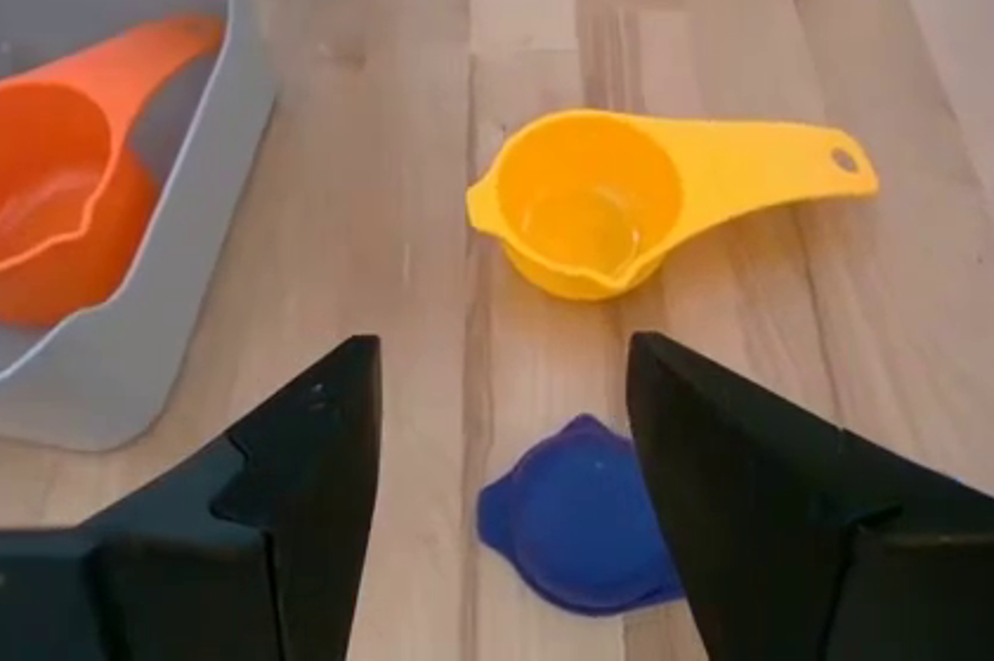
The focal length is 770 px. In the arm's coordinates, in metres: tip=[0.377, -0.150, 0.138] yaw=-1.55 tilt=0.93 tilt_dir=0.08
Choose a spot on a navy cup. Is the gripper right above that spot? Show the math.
Navy cup: at (581, 518)
Where the gripper would land: (502, 567)
Offset right in the image ~ 0.022 m
Offset up in the image ~ 0.009 m
Image right, in the arm's axes = (cos(yaw), sin(yaw)) = (cos(-1.55), sin(-1.55)) = (0.021, -1.000)
Image up, in the arm's axes = (-sin(yaw), cos(yaw)) = (1.000, 0.021)
Move = offset right * image right + offset up * image up = 0.022 * (0.021, -1.000) + 0.009 * (1.000, 0.021) = (0.009, -0.022) m
Goal = tip + move = (0.377, -0.150) + (0.009, -0.022) = (0.386, -0.172) m
Distance to move = sqrt(0.009**2 + (-0.022)**2) = 0.024 m
Lined up (within 0.02 m)? 0.024 >= 0.02, so no
